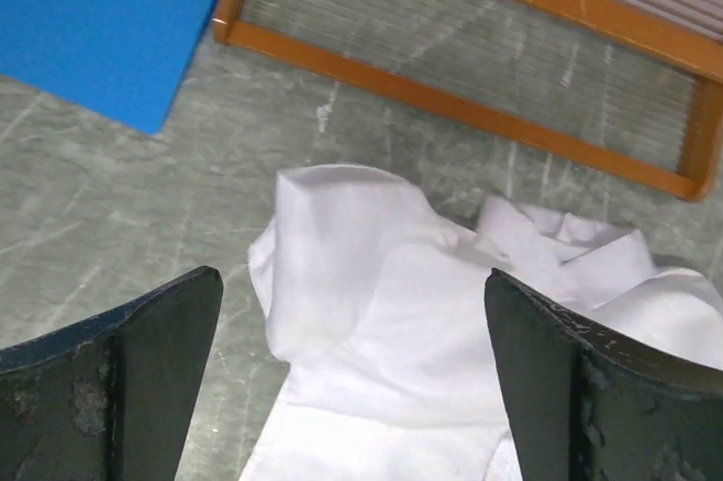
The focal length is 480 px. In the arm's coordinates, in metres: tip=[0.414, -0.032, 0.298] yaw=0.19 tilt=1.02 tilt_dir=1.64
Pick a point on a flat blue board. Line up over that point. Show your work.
Flat blue board: pixel (98, 31)
Going straight down, the gripper lands at: (310, 276)
Offset right in the image ≈ -0.178 m
Offset up in the image ≈ 0.205 m
Image right, in the arm's axes = (cos(yaw), sin(yaw)) = (cos(0.19), sin(0.19)) = (0.982, 0.189)
Image up, in the arm's axes = (-sin(yaw), cos(yaw)) = (-0.189, 0.982)
Move = offset right × image right + offset up × image up = -0.178 × (0.982, 0.189) + 0.205 × (-0.189, 0.982) = (-0.214, 0.168) m
Goal = tip + move = (0.414, -0.032) + (-0.214, 0.168) = (0.200, 0.136) m
Length of the move = √((-0.214)² + 0.168²) = 0.272 m
Lined up before the move (within 0.02 m)? 0.272 ≥ 0.02, so no
